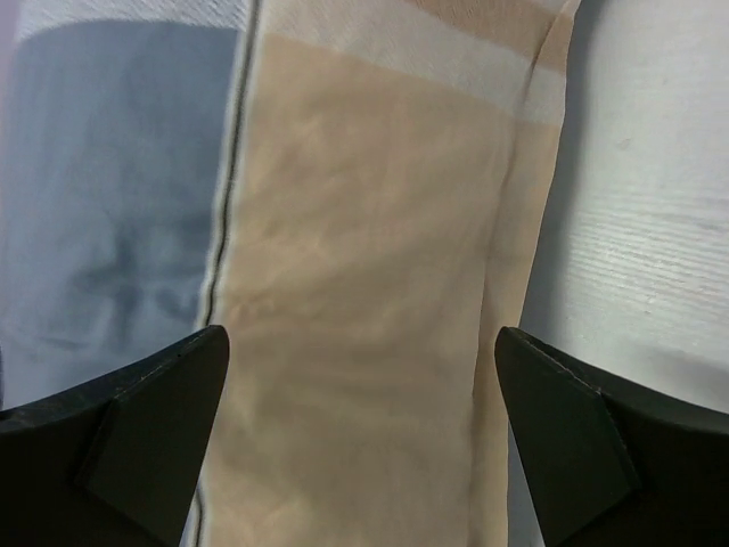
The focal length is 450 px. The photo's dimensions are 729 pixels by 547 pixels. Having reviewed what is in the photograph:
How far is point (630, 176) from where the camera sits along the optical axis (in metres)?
0.201

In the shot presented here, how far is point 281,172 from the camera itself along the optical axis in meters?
0.178

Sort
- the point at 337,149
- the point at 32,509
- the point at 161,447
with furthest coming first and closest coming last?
1. the point at 337,149
2. the point at 161,447
3. the point at 32,509

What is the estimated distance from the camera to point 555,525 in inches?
4.01

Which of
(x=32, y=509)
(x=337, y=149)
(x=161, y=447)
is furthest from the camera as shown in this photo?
(x=337, y=149)

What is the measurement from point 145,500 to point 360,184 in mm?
128

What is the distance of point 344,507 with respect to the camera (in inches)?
7.25

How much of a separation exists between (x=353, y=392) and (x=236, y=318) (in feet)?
0.185

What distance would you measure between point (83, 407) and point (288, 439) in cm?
11.3

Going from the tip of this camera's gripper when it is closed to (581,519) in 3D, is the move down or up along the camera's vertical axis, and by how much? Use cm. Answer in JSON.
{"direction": "down", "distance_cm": 3.1}

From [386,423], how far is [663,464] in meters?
0.133

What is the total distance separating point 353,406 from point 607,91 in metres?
0.185

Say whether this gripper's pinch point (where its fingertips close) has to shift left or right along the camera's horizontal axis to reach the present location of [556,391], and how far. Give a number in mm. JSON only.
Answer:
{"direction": "right", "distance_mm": 47}

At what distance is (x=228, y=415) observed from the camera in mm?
178

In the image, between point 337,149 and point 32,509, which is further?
point 337,149

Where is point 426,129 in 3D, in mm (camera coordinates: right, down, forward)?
(26, -58, 182)

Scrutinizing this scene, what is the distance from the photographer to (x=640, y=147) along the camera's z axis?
0.198 meters

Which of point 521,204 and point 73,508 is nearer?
point 73,508

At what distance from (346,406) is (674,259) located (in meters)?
0.152

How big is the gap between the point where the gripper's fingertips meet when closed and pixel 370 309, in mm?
33

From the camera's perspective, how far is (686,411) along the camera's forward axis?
7.6cm

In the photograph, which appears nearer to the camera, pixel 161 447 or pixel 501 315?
pixel 161 447

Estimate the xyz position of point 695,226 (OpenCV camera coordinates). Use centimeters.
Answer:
(13.8, -1.9, 18.4)

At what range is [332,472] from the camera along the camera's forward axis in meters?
0.184

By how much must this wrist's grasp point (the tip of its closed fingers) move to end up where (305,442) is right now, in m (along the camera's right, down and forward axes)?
(-0.020, 0.051, 0.033)

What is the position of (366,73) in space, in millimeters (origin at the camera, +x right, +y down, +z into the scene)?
(2, -79, 177)

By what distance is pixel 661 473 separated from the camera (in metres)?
0.065
